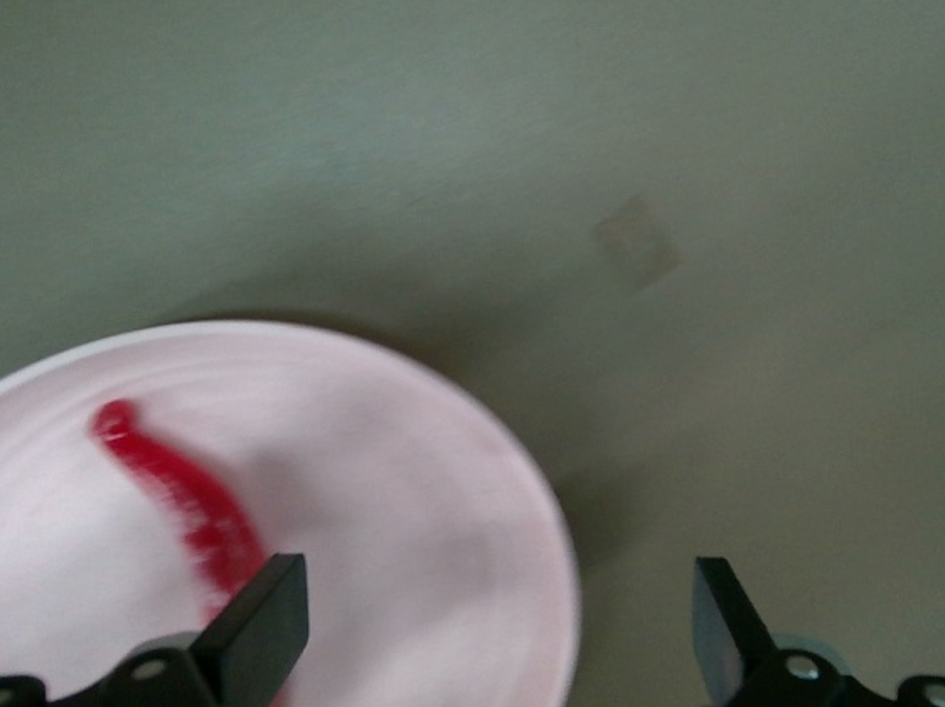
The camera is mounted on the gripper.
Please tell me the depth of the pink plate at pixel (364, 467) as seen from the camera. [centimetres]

20.6 cm

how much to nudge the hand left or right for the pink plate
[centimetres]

4.7 cm to the left

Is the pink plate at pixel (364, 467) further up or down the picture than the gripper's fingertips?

up

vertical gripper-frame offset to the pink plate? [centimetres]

1.3 cm up

